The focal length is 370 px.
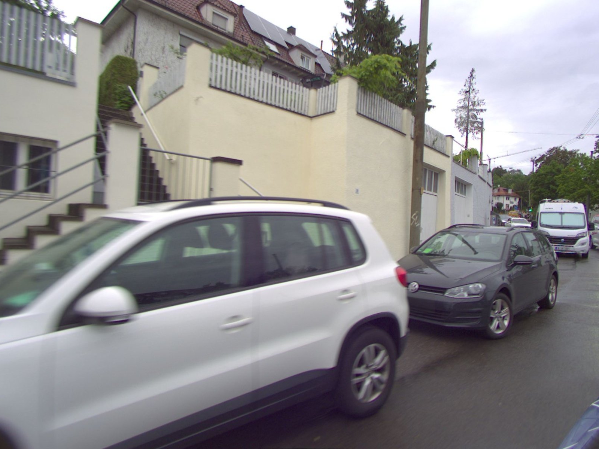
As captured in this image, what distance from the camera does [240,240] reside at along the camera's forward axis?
2.44 meters

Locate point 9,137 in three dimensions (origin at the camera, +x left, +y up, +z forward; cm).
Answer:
(446, 129, 578)

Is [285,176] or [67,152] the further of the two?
[285,176]

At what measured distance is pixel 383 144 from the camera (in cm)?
997

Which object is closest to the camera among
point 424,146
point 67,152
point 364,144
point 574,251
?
point 67,152

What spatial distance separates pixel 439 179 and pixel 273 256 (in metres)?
11.8

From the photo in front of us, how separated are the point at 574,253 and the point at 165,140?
18369mm

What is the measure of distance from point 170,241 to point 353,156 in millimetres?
7268

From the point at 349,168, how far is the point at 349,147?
48 cm

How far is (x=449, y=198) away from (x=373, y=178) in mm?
5439

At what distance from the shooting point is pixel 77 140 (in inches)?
242

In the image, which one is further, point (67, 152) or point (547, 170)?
point (547, 170)

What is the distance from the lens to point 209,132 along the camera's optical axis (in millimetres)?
7834

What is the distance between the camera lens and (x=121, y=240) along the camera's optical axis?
6.40 feet

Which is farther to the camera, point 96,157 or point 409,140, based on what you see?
point 409,140

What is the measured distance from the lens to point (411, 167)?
11223 mm

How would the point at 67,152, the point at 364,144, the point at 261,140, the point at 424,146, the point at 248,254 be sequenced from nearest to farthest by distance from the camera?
the point at 248,254 < the point at 67,152 < the point at 261,140 < the point at 364,144 < the point at 424,146

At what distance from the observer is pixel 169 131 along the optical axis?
8.48 metres

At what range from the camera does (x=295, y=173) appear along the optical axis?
939cm

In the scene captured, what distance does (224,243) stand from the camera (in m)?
2.26

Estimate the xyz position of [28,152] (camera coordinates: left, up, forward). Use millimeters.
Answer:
(4280, 1100, 5923)

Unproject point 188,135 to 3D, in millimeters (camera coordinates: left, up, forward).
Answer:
(2297, 1769, 7681)

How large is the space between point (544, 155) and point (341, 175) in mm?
82995
